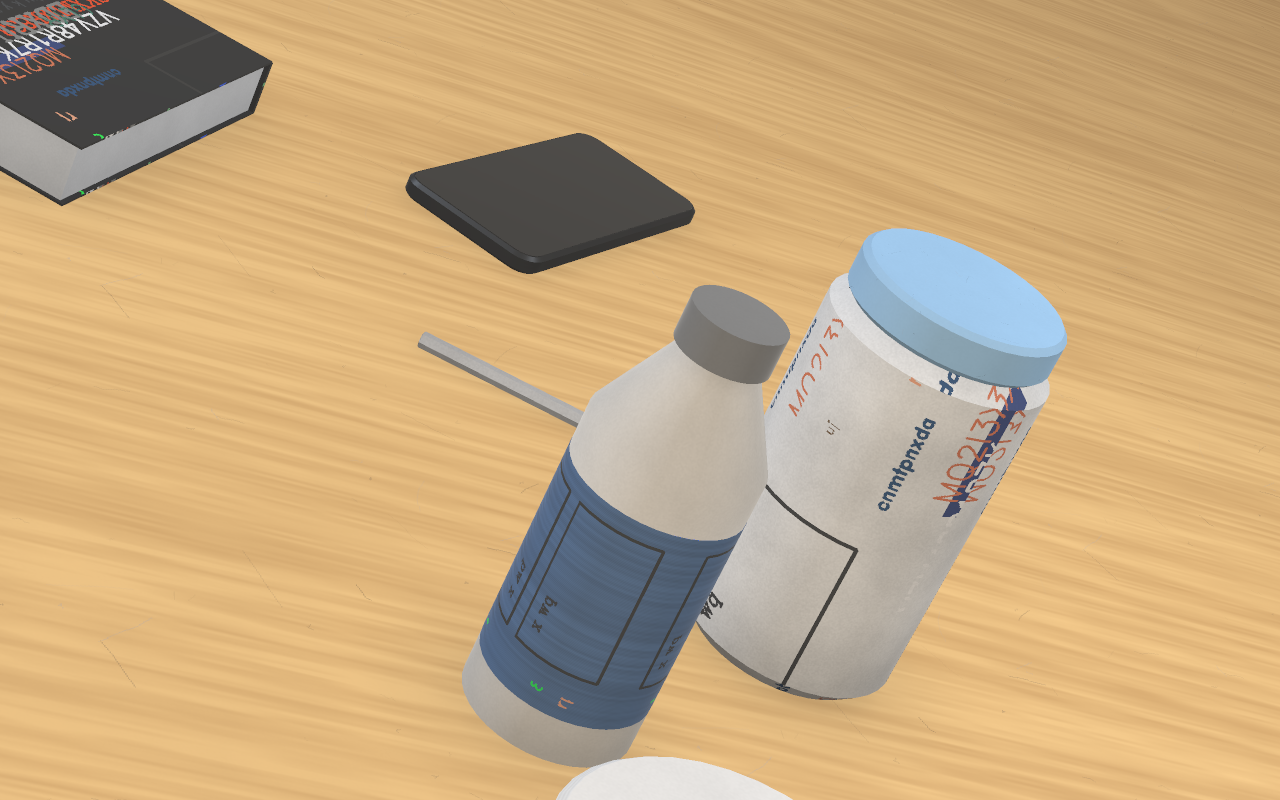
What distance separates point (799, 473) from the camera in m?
0.802

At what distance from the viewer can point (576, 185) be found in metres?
1.096

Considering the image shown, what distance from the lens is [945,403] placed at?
776mm

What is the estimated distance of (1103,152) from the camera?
1.472 metres

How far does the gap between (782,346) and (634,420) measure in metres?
0.046

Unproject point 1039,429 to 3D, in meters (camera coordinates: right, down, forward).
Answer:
(0.172, 0.013, 1.099)

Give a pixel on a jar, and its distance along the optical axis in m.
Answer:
(881, 461), 0.787 m

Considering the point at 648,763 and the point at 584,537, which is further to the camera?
the point at 584,537

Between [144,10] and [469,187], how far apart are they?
14.8 cm

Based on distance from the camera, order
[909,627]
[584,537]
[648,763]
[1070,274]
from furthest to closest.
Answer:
[1070,274] → [909,627] → [584,537] → [648,763]

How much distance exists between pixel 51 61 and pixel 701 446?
36.7 centimetres

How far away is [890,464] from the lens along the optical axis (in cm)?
78.7

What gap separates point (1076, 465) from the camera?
1083 mm

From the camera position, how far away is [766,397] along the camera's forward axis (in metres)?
1.016

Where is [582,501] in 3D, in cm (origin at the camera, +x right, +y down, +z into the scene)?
(-1.6, 2.9, 71.8)

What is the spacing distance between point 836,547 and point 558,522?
0.377ft

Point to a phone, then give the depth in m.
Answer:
(550, 201), 1.070 m

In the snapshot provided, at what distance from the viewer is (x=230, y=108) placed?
102.3 cm

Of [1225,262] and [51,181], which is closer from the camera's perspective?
[51,181]
